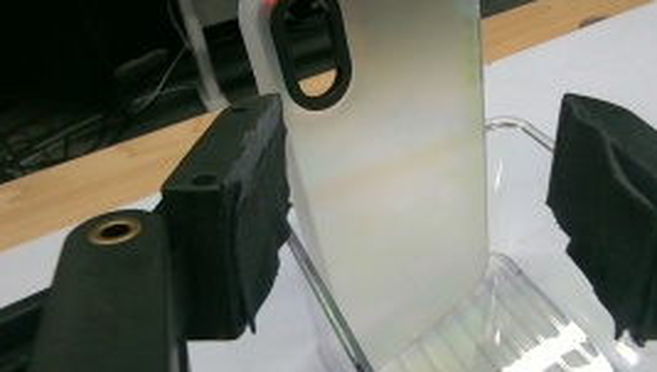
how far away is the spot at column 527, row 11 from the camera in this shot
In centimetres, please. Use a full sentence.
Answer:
Relative to the camera, the spot at column 527, row 11 sits at a depth of 47.8 centimetres.
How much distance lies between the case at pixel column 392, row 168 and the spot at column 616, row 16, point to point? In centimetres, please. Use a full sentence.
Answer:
Measured point to point, the case at pixel column 392, row 168 and the spot at column 616, row 16 are 35.9 centimetres apart.
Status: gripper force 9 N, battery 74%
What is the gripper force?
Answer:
The gripper force is 9 N.
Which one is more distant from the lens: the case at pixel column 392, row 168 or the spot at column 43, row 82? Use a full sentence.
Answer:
Between the case at pixel column 392, row 168 and the spot at column 43, row 82, the one lying at greater depth is the spot at column 43, row 82.
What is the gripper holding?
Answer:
The gripper isn't holding anything; its jaws are open.
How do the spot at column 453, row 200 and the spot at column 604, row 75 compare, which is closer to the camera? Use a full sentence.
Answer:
Between the spot at column 453, row 200 and the spot at column 604, row 75, the lens is nearest to the spot at column 453, row 200.
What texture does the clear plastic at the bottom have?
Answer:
It has a row of raised parallel ridges.
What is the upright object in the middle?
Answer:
A translucent phone case
